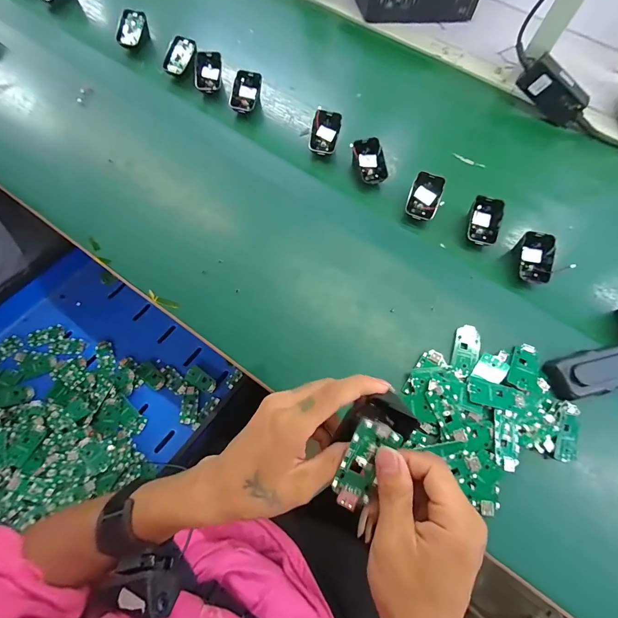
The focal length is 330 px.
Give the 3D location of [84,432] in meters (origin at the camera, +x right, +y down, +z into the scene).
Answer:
(-0.386, 0.212, 0.574)

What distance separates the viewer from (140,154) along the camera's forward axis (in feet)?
1.689

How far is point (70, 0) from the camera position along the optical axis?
2.196 feet

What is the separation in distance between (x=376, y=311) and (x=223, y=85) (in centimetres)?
48.9

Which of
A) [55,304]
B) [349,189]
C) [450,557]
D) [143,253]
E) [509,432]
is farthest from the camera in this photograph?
[55,304]

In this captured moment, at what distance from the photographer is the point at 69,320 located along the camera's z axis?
25.73 inches

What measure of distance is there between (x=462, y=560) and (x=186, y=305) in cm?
38.6

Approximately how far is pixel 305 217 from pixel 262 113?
0.242 m

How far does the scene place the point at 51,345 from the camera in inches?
25.02

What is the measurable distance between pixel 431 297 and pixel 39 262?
69.3 cm

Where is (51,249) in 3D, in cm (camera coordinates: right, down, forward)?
(-48.8, -11.3, 62.4)

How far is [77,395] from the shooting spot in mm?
598

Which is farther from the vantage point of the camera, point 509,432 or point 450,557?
point 509,432

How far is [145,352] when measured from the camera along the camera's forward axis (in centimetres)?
64.1

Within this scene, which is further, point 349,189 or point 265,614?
point 349,189

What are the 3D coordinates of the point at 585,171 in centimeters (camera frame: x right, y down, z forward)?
(52.8, -26.3, 63.2)

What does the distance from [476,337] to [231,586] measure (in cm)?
42.6

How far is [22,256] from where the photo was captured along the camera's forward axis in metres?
0.592

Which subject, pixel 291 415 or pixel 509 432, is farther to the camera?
pixel 509 432

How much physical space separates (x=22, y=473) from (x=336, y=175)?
69.0 centimetres

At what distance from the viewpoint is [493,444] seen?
377 millimetres

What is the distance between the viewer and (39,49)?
0.630 metres

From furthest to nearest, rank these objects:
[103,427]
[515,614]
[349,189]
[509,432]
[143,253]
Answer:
[515,614], [103,427], [349,189], [143,253], [509,432]
